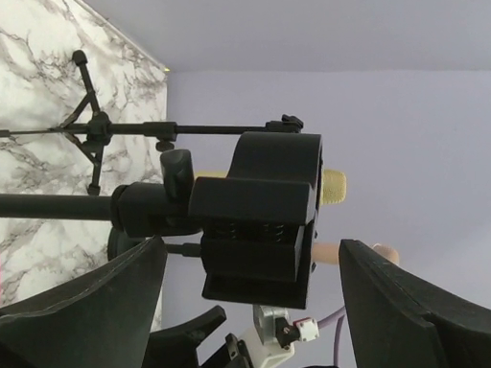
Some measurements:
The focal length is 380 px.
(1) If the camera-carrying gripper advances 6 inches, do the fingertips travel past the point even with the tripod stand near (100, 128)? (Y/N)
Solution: N.
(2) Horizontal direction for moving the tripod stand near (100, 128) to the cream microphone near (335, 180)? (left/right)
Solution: Right.
